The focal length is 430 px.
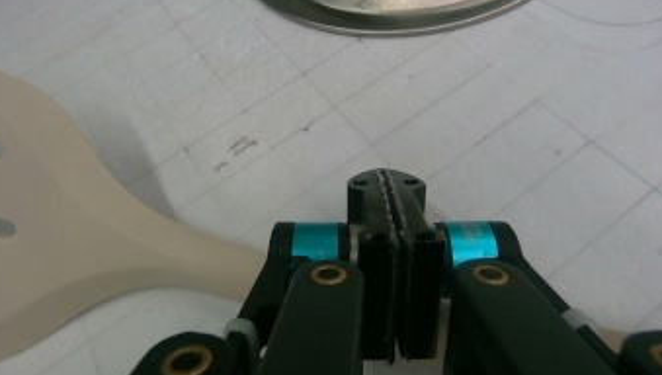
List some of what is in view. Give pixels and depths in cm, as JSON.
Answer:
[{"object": "spatula", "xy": [41, 243], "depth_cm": 11.4}]

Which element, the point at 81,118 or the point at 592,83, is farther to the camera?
the point at 81,118

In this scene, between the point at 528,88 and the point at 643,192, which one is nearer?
the point at 643,192

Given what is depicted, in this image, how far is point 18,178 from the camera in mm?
110

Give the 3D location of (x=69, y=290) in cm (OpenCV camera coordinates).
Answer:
(-7.1, 2.8, 11.6)

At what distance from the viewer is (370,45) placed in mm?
148

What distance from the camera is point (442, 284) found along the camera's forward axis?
2.85 inches

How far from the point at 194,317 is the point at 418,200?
0.220 ft

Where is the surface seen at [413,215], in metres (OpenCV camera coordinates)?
(0.015, 0.005, 0.078)

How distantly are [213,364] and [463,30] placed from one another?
13.4cm

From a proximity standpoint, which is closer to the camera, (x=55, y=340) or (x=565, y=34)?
(x=55, y=340)

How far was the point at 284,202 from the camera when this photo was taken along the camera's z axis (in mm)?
124

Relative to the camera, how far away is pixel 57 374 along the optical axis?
111 mm

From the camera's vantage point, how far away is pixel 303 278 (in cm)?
6.6

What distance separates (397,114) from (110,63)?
0.115 metres

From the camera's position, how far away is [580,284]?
100 millimetres

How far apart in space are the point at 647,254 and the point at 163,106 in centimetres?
15.2

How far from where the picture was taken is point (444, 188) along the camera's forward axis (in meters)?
0.118
